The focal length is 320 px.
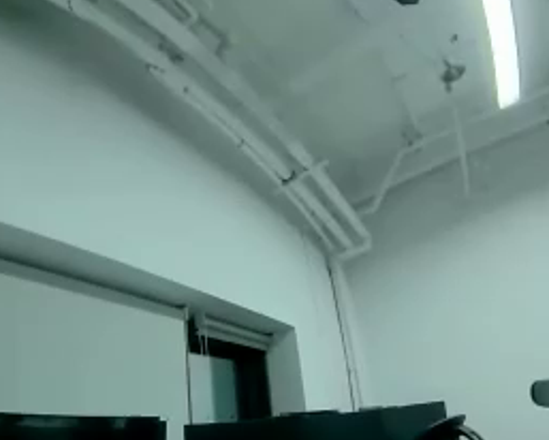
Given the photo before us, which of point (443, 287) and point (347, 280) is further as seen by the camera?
point (347, 280)

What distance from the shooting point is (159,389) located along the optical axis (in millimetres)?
1084

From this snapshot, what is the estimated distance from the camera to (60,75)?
1296mm

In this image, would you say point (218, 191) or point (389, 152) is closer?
point (218, 191)

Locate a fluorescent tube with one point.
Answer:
[498, 7]

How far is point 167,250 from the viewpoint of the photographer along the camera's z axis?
131.2cm

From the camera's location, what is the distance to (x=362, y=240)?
10.963 ft

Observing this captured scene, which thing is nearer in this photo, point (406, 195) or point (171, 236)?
point (171, 236)

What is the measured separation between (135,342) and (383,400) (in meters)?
2.55

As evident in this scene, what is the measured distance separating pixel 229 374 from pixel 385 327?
171.6 cm

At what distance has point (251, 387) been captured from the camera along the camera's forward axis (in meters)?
1.94

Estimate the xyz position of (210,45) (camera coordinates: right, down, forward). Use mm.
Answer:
(-305, -1007, 1870)

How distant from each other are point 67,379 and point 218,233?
111.1cm

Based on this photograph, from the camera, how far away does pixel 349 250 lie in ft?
10.82

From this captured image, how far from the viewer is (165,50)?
1.61m

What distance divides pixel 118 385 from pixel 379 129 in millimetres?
3125

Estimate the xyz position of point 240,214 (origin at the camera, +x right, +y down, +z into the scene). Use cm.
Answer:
(-21.0, -3.7, 210.0)

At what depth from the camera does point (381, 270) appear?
335.8 centimetres
